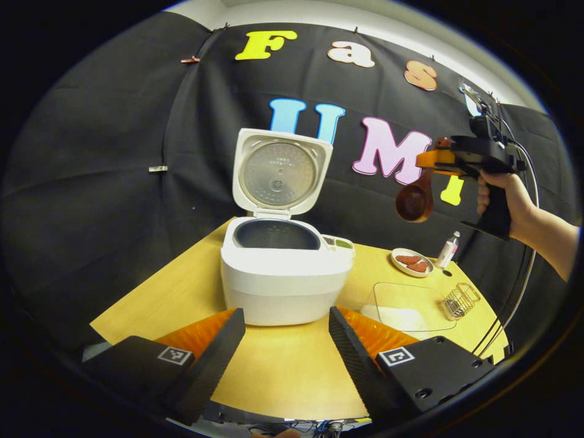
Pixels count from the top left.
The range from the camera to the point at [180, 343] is 3.0 inches.
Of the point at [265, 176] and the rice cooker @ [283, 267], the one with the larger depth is the point at [265, 176].
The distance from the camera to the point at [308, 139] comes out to 17.8 inches.
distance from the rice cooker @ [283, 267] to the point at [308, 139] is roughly 14.2 inches
